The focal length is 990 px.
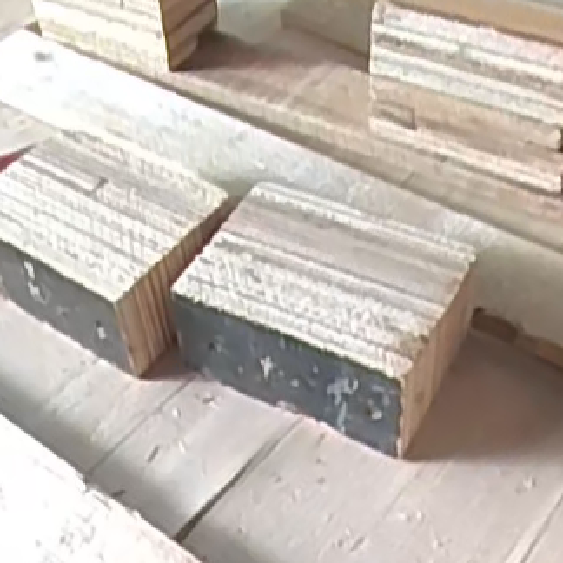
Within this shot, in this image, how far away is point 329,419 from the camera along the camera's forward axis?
0.463 m

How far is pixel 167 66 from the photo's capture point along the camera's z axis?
696 mm

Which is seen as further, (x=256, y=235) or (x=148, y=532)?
(x=256, y=235)

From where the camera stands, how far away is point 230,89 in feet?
2.199

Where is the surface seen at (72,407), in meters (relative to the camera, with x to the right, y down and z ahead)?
(-0.104, 0.063, 0.489)

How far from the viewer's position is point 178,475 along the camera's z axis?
456 mm

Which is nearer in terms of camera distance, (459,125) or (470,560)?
(470,560)

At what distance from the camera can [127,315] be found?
460mm

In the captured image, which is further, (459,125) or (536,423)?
(459,125)

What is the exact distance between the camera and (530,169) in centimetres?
56.0

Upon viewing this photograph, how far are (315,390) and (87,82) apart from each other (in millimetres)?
328

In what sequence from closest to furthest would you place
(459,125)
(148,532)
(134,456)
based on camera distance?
(148,532) → (134,456) → (459,125)

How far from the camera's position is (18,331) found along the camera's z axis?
0.530 metres

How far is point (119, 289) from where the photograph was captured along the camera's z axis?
0.459 meters

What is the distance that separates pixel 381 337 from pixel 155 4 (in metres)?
0.357

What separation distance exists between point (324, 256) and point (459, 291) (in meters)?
0.066

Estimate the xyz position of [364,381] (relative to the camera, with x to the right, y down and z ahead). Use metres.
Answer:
(0.035, 0.043, 0.427)

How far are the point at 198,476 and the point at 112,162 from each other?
0.590 feet

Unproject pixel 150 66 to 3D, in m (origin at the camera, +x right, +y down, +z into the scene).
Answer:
(-0.093, -0.152, 0.694)

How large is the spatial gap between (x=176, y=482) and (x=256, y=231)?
0.126 m

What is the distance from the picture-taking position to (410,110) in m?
0.584

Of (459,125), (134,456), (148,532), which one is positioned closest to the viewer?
(148,532)

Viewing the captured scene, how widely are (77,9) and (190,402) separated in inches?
13.81
